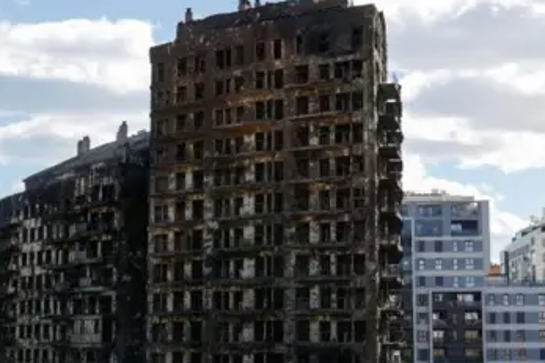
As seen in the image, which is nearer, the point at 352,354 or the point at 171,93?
the point at 352,354

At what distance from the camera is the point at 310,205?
69.2 m

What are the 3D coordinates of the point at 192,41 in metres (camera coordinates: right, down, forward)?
(-6.60, -11.55, 77.58)

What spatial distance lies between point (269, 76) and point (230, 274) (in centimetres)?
1571

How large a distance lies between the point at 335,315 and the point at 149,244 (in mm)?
18629

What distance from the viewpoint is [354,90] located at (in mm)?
68768

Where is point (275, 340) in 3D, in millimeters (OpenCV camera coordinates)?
(235, 11746, 68699)

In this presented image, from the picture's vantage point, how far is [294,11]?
74.8 meters

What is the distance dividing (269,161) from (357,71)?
31.6 ft

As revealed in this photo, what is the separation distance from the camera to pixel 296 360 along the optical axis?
67.5 meters

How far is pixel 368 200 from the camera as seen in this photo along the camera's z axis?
6685 cm

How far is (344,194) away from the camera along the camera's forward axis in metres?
68.0

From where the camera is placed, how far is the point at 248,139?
73.2 m

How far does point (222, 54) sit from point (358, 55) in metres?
12.5

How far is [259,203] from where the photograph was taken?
71.7 m

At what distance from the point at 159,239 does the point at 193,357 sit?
1035 centimetres

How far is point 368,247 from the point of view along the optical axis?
66.2 meters

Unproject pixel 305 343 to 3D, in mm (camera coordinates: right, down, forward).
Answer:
(2403, 11782, 67464)

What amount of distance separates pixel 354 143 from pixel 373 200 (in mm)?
4548

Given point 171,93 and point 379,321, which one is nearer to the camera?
point 379,321
